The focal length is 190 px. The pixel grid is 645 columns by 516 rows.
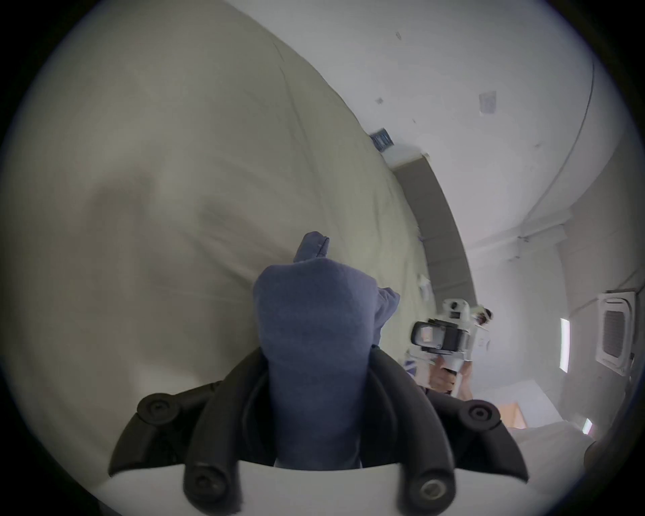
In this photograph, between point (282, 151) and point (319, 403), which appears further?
point (282, 151)

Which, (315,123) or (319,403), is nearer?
(319,403)

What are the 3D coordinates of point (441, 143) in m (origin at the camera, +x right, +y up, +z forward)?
(0.941, 0.921, 1.143)

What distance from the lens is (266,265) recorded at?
152mm

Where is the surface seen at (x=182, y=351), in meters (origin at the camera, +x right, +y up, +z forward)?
(-0.081, -0.054, 0.082)

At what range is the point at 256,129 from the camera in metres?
0.174

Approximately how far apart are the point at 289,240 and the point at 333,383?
0.453ft

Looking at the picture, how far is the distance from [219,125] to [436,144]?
1.637 m

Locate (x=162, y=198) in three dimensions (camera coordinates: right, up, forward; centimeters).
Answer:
(-10.2, 3.8, 8.9)

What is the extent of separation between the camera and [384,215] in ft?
1.833

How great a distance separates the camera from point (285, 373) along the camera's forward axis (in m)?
0.074

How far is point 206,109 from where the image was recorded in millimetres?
120

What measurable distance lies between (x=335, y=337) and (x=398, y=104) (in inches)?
52.26

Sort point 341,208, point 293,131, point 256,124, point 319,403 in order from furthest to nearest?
point 341,208, point 293,131, point 256,124, point 319,403

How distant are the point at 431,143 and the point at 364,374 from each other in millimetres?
1673

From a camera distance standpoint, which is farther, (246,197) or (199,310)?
(246,197)

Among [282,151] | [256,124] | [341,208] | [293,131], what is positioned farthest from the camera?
[341,208]

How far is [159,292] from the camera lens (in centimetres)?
8.0

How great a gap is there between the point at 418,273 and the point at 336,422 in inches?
37.11

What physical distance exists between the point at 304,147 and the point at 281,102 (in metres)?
0.094

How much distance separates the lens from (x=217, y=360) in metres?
0.098

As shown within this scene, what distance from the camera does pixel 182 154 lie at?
10.2cm

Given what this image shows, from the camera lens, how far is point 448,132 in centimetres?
102.6
